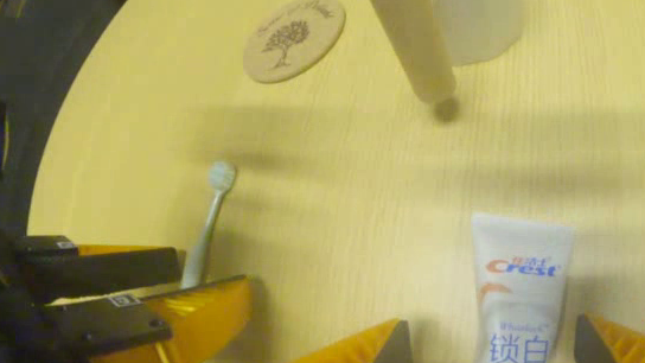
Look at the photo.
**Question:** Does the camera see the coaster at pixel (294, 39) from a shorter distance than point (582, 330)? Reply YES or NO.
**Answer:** NO.

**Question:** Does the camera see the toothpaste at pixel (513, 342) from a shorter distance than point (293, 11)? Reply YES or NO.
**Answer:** YES.

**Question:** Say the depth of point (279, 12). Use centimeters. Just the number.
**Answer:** 29.7

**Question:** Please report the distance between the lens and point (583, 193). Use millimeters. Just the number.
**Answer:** 146

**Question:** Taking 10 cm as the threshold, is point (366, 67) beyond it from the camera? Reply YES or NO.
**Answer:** YES.

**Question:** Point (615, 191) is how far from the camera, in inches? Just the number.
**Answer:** 5.4

